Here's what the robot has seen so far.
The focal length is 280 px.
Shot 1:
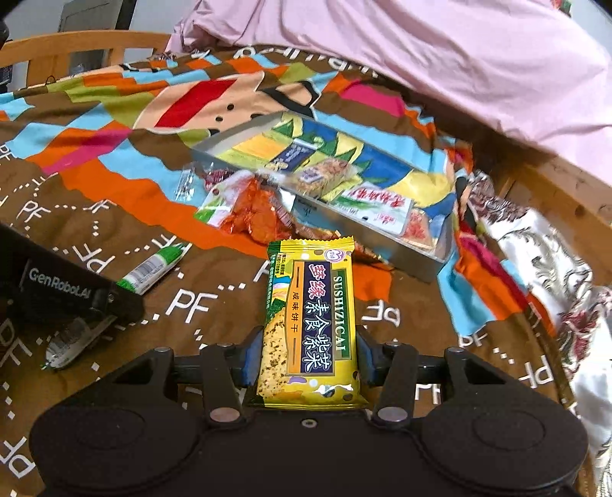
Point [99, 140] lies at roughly 28 centimetres from the camera.
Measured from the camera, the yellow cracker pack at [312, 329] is 14 centimetres away.
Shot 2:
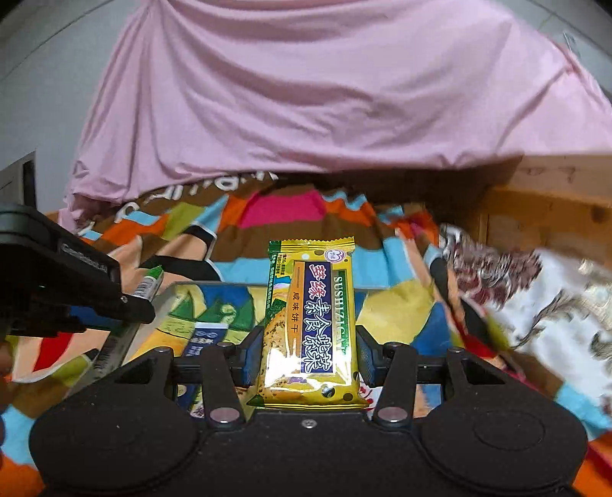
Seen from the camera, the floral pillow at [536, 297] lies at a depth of 24 centimetres.
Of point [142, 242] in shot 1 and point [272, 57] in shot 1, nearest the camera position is point [142, 242] in shot 1.
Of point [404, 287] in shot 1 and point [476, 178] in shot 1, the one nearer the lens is point [404, 287] in shot 1.
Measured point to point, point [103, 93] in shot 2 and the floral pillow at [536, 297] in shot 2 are 118 centimetres apart.
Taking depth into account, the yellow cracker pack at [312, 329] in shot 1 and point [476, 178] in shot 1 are 62 centimetres apart.
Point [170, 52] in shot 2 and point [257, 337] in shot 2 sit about 100 centimetres from each other.
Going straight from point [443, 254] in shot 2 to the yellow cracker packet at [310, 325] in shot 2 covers 36 centimetres.
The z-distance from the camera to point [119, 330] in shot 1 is 15 centimetres.
